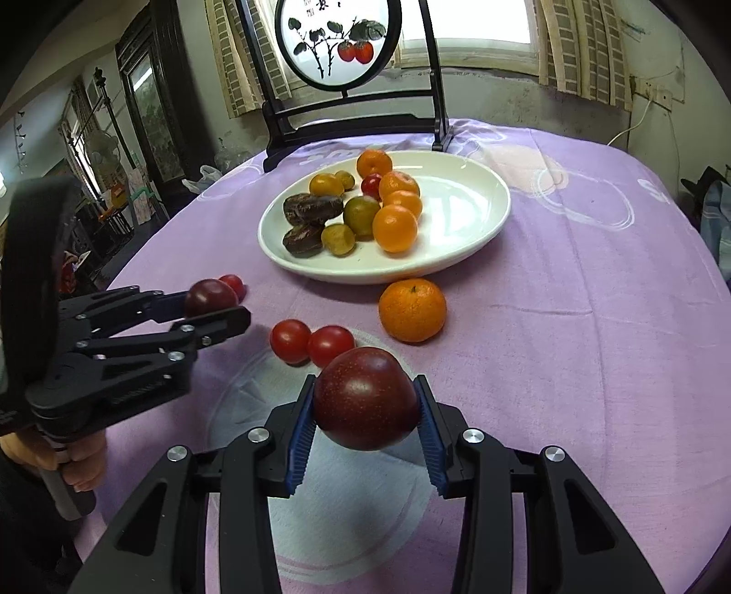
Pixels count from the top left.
To close the gap between the red tomato at 288,339 and the orange at 412,308 by moving only the red tomato at 288,339, which way should the arm slide it in the image, left or right?
Answer:
right
Seen from the camera, is the motion left or right when the hand shifts sideways from where the orange at 412,308 is to where the red tomato at 288,339 is?
Answer:
left
